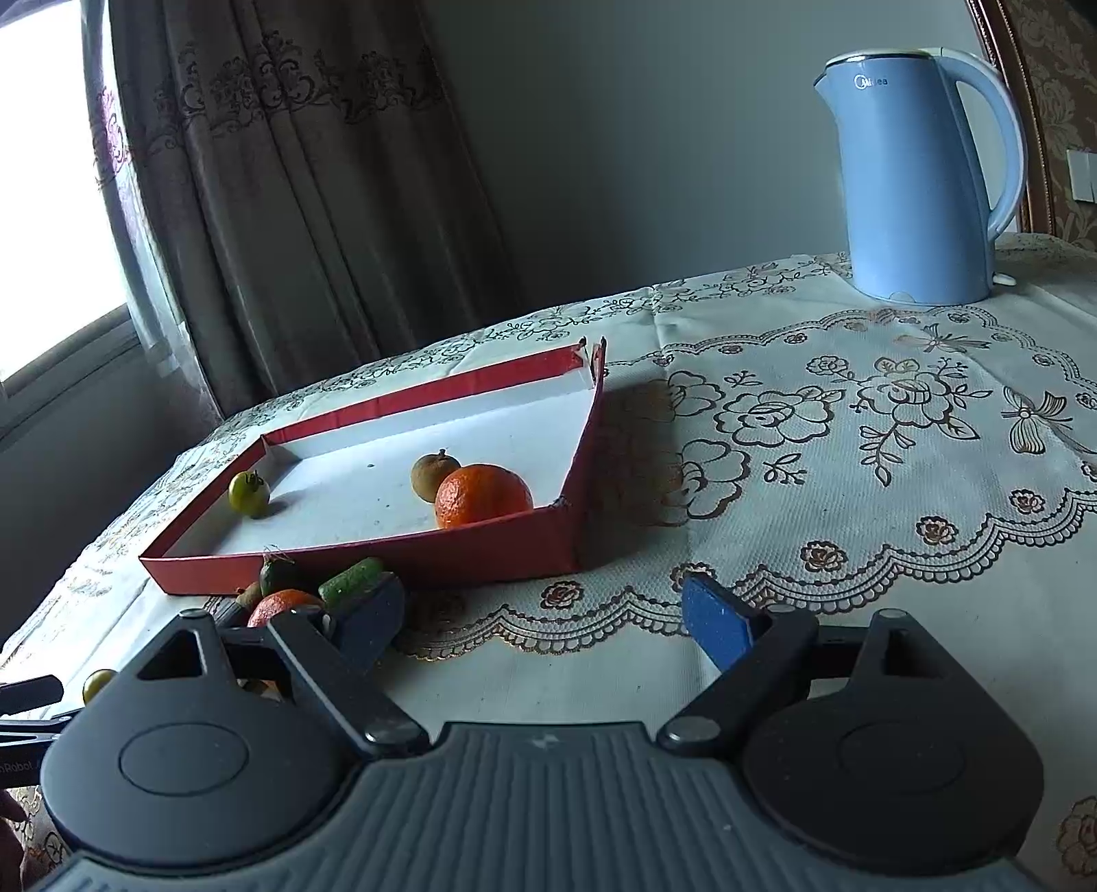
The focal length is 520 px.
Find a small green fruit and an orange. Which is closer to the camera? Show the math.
Small green fruit: at (249, 493), depth ~ 33.7 cm
Orange: at (474, 493), depth ~ 20.9 cm
Depths: 20.9 < 33.7
Closer to the camera: orange
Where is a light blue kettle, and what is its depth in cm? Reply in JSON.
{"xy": [923, 224], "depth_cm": 30.4}
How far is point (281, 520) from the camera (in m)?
0.33
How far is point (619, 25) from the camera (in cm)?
80.0
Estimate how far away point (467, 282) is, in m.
1.24
